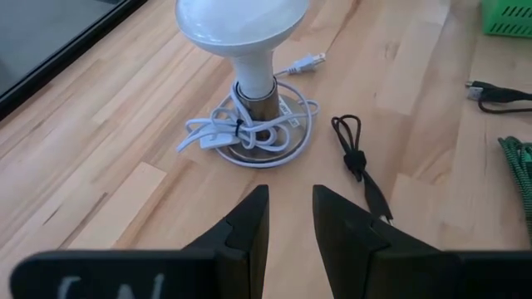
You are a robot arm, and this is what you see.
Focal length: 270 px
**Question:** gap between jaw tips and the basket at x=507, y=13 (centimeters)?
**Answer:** 43.2 cm

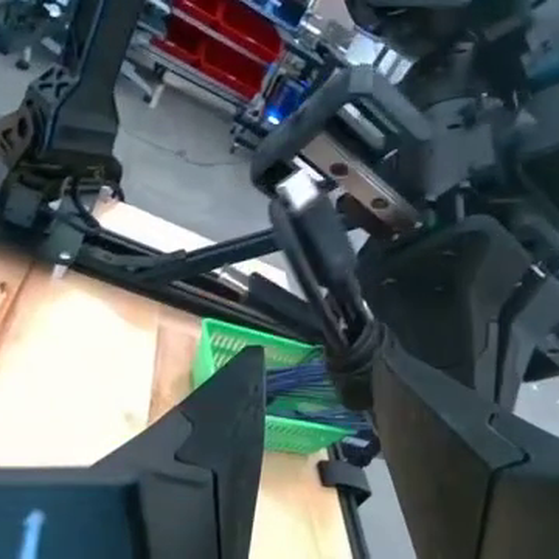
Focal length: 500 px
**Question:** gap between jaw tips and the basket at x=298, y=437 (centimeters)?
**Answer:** 39.3 cm

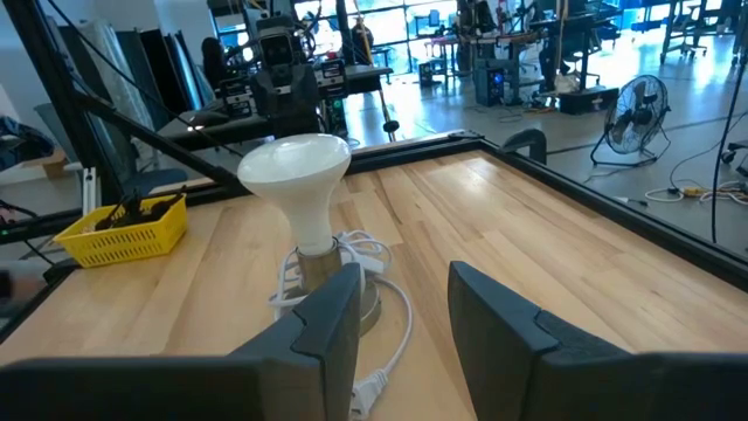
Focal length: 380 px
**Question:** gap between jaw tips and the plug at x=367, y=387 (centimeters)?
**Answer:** 22.4 cm

